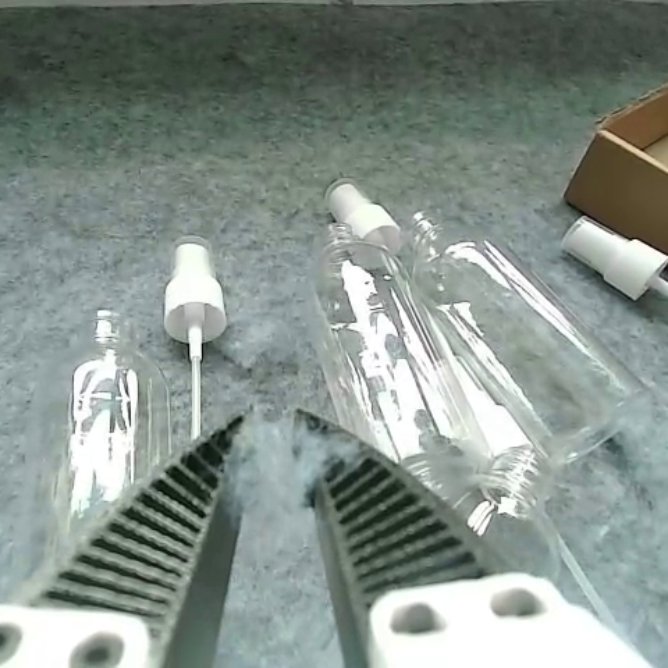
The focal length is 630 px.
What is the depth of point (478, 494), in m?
0.202
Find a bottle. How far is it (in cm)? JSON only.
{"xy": [102, 402], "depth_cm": 21.7}
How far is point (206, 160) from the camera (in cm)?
31.0
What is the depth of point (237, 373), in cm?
23.3
